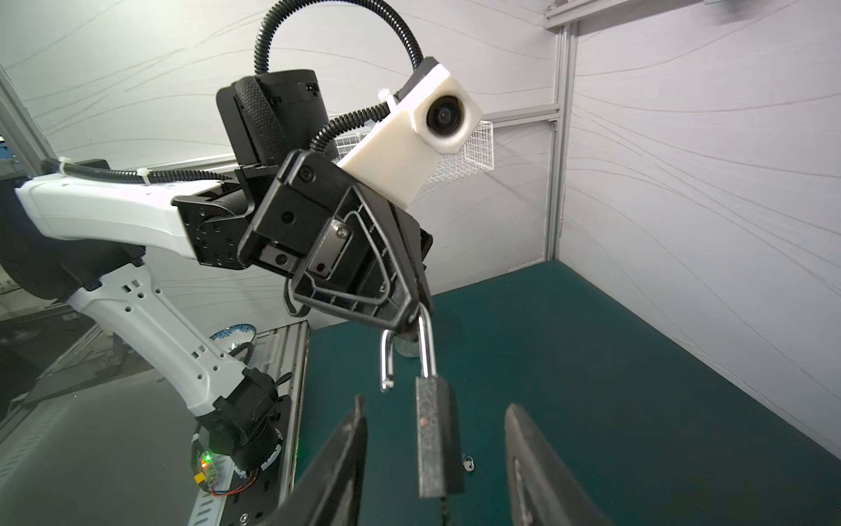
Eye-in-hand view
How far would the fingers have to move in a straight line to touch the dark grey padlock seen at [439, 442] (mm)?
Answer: About 13 mm
